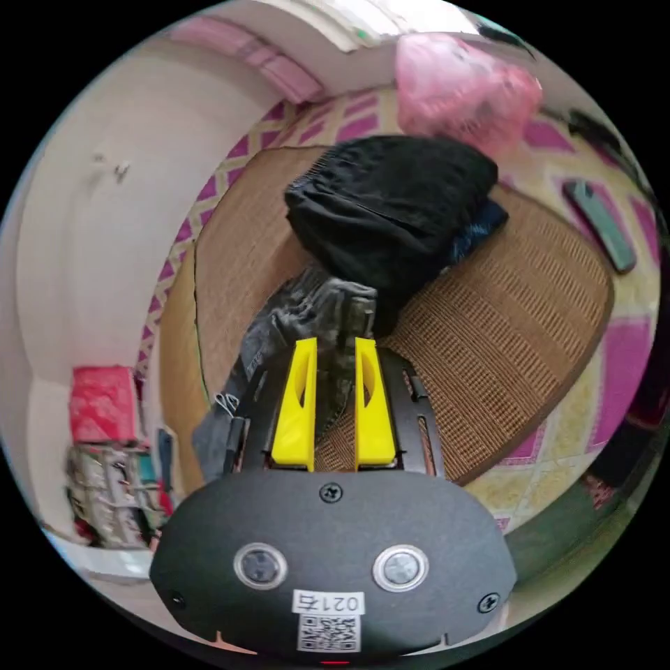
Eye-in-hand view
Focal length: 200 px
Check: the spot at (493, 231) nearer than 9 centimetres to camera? no
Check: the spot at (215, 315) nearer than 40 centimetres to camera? no
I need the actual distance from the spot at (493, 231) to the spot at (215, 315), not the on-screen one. 77 centimetres
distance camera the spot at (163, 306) 138 centimetres
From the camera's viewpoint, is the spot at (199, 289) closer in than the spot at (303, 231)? no
